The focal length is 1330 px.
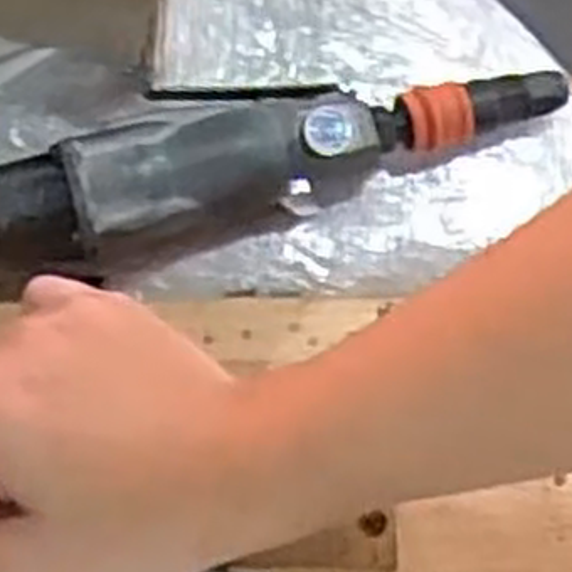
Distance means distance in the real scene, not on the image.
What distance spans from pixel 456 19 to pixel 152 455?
28.6 cm

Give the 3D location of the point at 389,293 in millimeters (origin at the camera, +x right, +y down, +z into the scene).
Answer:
(43, 3, 558)

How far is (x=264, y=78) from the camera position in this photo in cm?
59.0

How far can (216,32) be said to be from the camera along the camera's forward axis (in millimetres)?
593

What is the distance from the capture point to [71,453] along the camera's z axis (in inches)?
16.39

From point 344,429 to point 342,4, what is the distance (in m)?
0.274

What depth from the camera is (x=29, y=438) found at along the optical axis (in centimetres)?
41.8

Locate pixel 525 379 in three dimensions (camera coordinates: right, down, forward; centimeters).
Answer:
(6.2, 2.4, 35.5)

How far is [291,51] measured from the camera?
594 mm

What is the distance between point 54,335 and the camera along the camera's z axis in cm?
43.9

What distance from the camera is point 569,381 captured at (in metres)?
0.352

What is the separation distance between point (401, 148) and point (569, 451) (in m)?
0.224

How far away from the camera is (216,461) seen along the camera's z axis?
0.408 m

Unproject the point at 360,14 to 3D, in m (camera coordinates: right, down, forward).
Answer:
(0.034, -0.124, 0.600)

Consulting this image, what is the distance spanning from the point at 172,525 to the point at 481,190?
233mm

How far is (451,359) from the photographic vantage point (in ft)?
1.179
